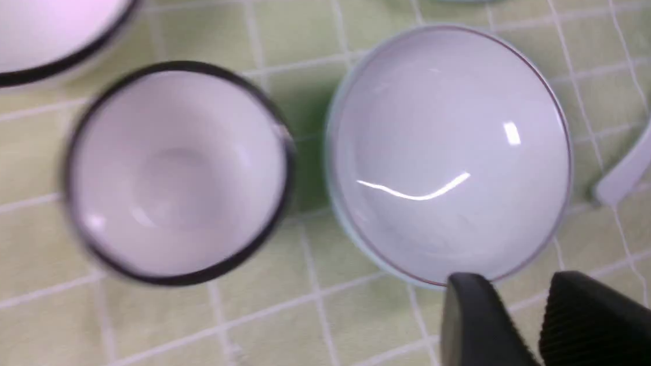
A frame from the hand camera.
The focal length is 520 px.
**Question:** nearer the camera? pixel [600, 30] or pixel [368, 34]
**Answer:** pixel [368, 34]

**Question:** What's the distance from my viewpoint to pixel [69, 350], in m? A rough figure will do. Just the number.
**Answer:** 0.23

**Question:** distance camera pixel [199, 12]
In m, please. A rough figure will do. Just the number.
**Answer:** 0.27

**Question:** What is the distance between the camera and pixel [500, 286], in m? A rough figure will do. Just the number.
**Answer:** 0.30

**Question:** How far is pixel [350, 237] from me, looking through this camera, in m? A rough figure will do. Just the number.
**Answer:** 0.27

**Question:** Let me know the depth of pixel [183, 84]. In m, please. A rough figure will do. Just the number.
**Answer:** 0.20

